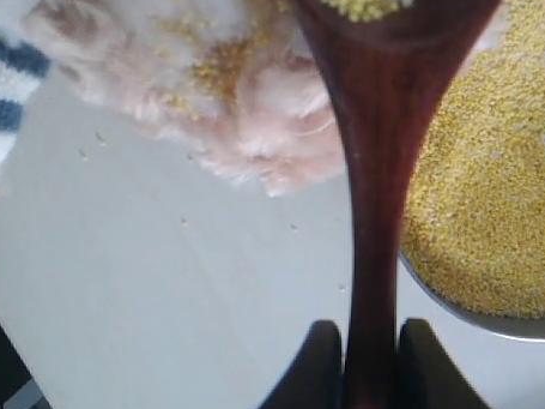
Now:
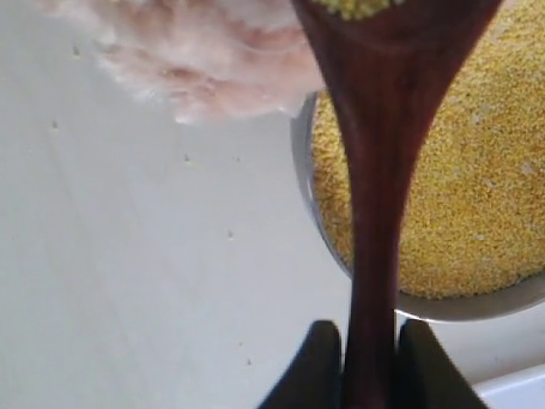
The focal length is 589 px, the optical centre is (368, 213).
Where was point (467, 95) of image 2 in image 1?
[530, 118]
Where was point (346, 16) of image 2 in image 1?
moved
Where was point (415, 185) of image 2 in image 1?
[496, 212]
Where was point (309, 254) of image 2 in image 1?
[420, 294]
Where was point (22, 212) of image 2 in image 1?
[174, 297]
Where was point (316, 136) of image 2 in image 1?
hidden
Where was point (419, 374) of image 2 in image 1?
on the gripper
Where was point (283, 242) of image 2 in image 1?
hidden
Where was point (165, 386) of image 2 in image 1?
out of view
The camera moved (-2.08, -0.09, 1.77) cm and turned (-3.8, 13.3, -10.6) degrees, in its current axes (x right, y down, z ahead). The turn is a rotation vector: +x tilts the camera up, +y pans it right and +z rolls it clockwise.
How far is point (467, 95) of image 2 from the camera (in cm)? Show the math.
Same point in image 1: (530, 118)
Lens distortion: small
Corrected for the turn = (530, 118) rotated by (3.8, -13.3, 10.6) degrees = (409, 100)
Parallax in x = 409 - 467 = -58 px
Pixels from centre = 409 - 368 = 41 px
Depth = (focal length × move right - pixels from centre × move ahead) / parallax = (589 × (-2.08) - 41 × 1.77) / (-58) = (-1225.12 - 72.57) / (-58) = -1297.69 / (-58) = 22.4 cm
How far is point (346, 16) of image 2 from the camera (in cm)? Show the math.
Same point in image 1: it moved, so can't triangulate
Depth by eye ≈ 9.6 cm
